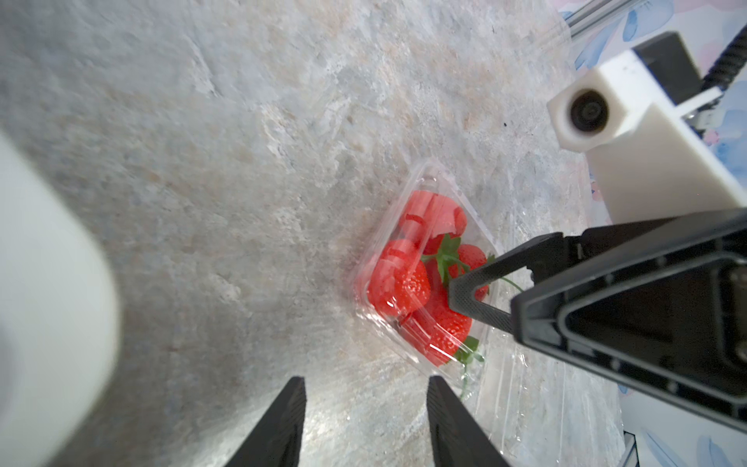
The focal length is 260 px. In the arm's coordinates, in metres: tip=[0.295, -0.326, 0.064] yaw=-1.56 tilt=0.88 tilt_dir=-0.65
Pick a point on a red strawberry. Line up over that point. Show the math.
Red strawberry: pixel (398, 286)
Spot straight below the gripper: (310, 357)
Gap right in the image ≈ 0.035 m
Gap up in the image ≈ 0.034 m
Image right, in the arm's axes = (cos(yaw), sin(yaw)) = (cos(-1.56), sin(-1.56)) = (0.011, -1.000)
Image up, in the arm's axes = (-sin(yaw), cos(yaw)) = (1.000, 0.011)
Move = gap right × image right + gap up × image up = 0.035 × (0.011, -1.000) + 0.034 × (1.000, 0.011) = (0.034, -0.035) m
Goal = tip + move = (0.295, -0.326) + (0.034, -0.035) = (0.329, -0.361) m
Length of the move = √(0.034² + (-0.035)²) = 0.049 m
Lined up to begin with (within 0.02 m)? 0.049 ≥ 0.02, so no
